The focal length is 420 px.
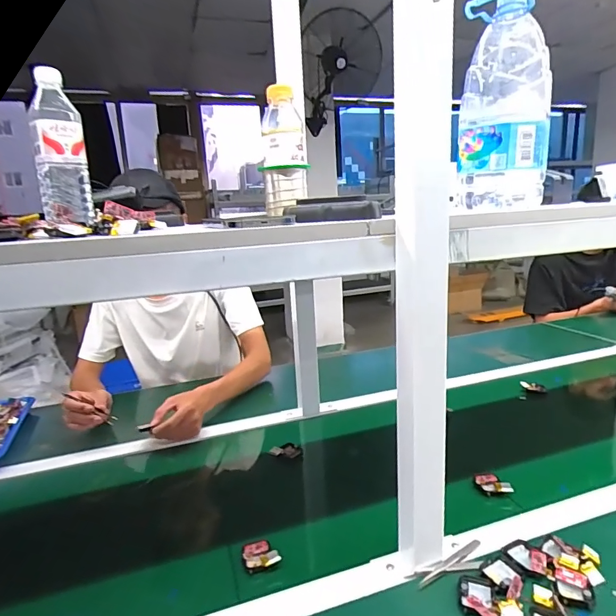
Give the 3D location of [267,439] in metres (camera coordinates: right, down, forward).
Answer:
(-0.125, 0.405, 1.305)

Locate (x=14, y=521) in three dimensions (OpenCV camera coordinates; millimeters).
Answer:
(-569, 413, 823)

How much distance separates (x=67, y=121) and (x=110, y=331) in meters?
0.669

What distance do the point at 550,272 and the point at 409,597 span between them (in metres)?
1.498

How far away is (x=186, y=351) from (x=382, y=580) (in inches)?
30.41

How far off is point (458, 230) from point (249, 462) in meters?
0.954

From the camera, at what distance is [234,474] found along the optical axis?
127.4 centimetres

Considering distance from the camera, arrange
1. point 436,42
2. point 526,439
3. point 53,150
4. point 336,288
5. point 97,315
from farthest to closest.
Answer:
point 336,288
point 526,439
point 97,315
point 53,150
point 436,42

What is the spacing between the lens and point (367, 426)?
3.073ft

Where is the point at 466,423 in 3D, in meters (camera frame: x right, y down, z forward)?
(0.448, 0.326, 1.197)

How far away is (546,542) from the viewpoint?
52.3cm

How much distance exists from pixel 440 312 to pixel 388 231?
101 mm

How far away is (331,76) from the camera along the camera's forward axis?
2.328 m

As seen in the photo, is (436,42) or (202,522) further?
(202,522)

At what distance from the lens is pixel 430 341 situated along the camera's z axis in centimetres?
44.3

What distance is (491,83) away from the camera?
0.496 metres

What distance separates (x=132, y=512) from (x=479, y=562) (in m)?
0.724

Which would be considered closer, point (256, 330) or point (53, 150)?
point (53, 150)

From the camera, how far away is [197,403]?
2.799 feet

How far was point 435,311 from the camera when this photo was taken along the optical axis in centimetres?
43.8

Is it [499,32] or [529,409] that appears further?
[529,409]

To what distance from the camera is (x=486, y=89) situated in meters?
0.499

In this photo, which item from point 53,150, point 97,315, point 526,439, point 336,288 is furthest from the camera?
point 336,288
